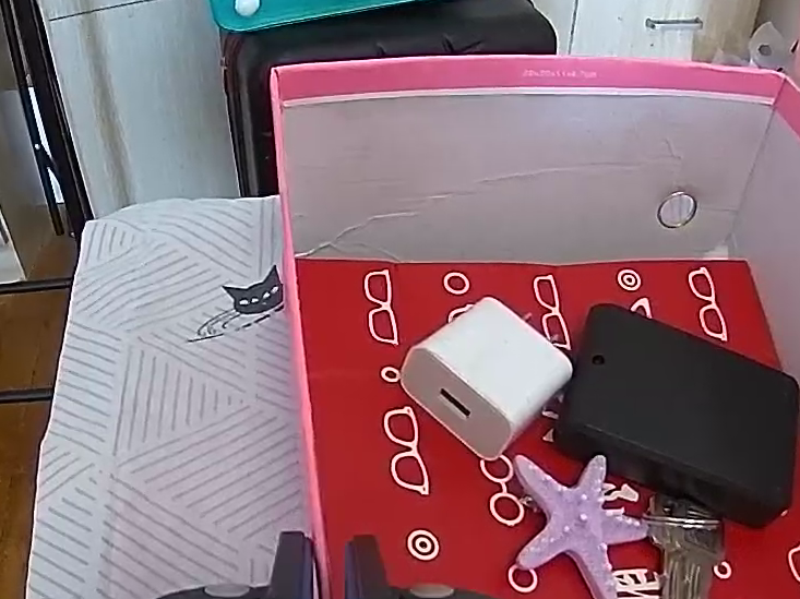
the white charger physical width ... 41 mm
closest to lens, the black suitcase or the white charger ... the white charger
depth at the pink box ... 293 mm
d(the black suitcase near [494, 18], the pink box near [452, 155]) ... 618 mm
